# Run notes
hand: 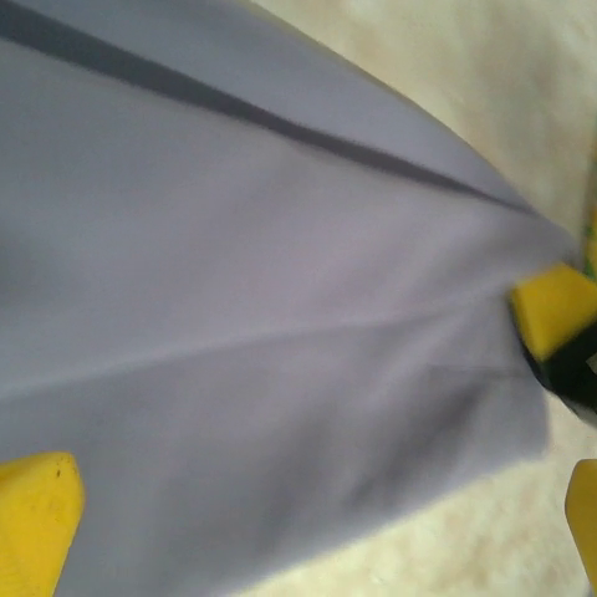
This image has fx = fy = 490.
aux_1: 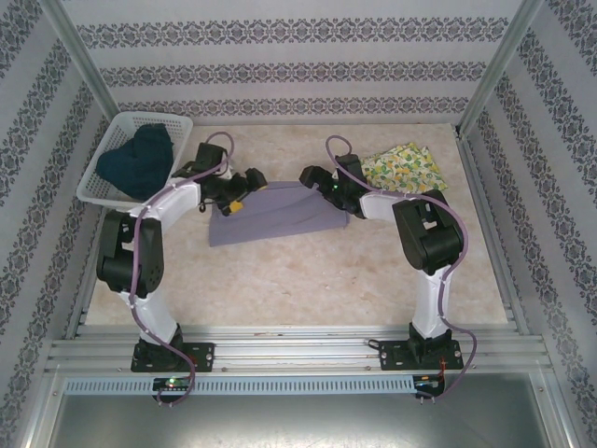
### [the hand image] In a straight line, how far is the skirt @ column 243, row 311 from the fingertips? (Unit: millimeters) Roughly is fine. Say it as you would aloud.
One hundred three millimetres.

